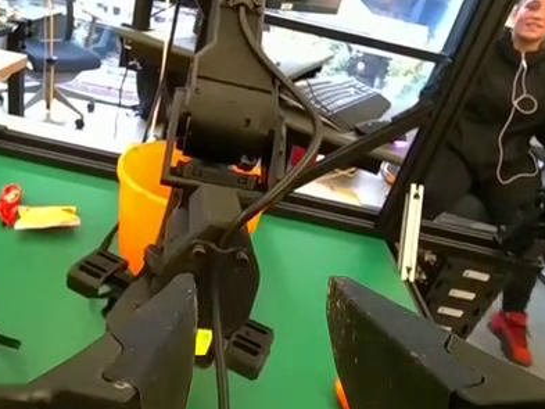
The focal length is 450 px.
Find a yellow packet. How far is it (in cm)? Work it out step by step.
Location: (45, 216)
Endpoints: (18, 217), (79, 217)
Span in the image = 79 - 18 = 61 px
Actual span ≈ 7.6 cm
Depth = focal length · actual span / span in the image = 450 · 7.6 / 61 = 56.1 cm
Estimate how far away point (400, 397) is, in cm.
7.0
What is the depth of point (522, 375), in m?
0.061
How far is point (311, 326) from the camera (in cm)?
53.8
